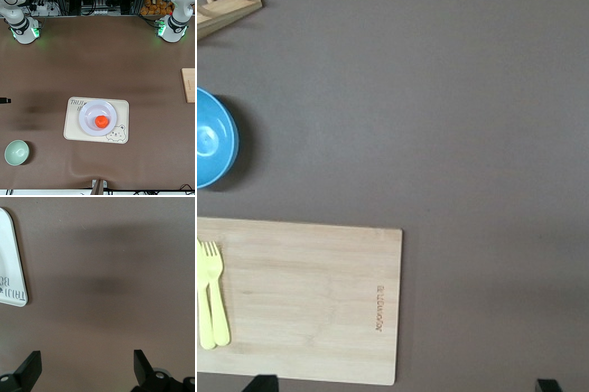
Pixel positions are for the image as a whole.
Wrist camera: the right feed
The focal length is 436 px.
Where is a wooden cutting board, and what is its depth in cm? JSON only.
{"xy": [297, 302], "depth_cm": 63.8}
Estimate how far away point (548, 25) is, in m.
0.589
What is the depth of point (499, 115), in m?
0.609
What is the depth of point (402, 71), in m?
0.599
